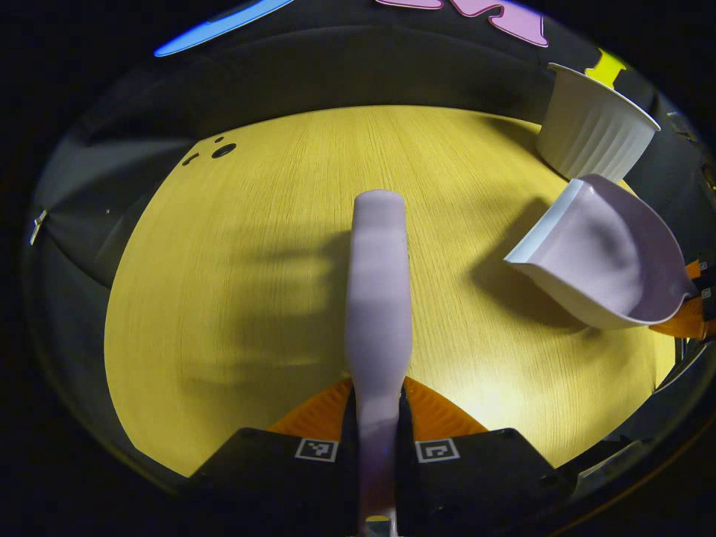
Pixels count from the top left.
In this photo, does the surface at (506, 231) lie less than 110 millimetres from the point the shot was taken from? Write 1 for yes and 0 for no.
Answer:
0
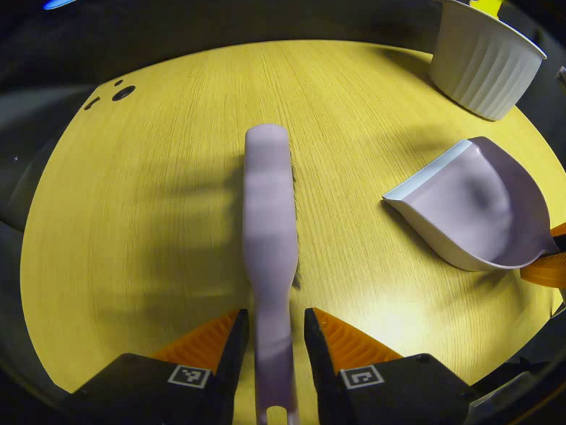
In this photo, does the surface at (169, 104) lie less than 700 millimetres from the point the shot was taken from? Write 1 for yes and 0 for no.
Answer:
1
